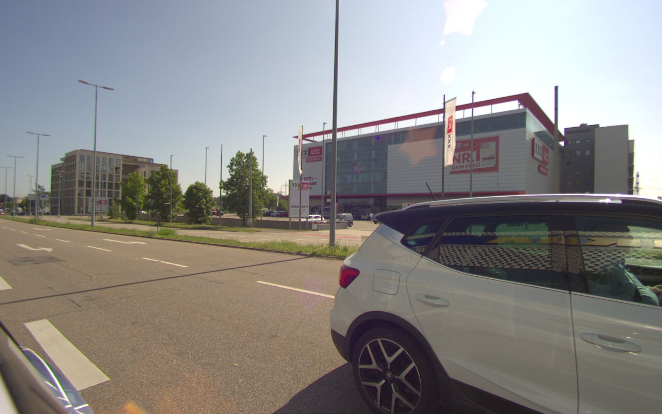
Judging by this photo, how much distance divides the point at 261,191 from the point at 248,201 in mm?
2326

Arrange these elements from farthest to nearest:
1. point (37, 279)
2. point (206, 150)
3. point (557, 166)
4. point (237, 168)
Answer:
1. point (206, 150)
2. point (237, 168)
3. point (557, 166)
4. point (37, 279)

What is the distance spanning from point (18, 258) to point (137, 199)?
69.1m

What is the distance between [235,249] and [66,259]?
5352mm

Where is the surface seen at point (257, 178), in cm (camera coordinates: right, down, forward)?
(-908, -354, 4532)

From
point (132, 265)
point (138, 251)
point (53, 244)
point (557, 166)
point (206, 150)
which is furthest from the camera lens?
point (206, 150)

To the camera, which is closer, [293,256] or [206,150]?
[293,256]

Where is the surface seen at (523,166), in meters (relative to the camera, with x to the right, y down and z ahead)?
(43.68, -8.43, 76.03)

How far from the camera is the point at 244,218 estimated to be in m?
46.4

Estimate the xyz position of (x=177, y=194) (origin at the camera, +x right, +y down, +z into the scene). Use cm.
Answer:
(-2749, -206, 6383)

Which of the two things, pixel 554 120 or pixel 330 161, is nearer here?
pixel 330 161

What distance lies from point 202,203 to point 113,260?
44.6 meters

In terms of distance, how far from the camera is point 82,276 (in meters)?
7.88

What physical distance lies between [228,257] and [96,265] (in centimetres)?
361

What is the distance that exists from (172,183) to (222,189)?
74.4 feet

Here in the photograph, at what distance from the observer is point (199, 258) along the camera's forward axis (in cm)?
1117

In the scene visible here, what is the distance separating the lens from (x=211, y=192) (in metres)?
56.0

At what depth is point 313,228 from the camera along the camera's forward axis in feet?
149

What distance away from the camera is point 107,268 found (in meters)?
9.09

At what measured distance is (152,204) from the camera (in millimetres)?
63204

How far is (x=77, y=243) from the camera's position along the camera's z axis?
1671cm

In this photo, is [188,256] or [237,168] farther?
[237,168]

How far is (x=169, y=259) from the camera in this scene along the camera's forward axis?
10577mm
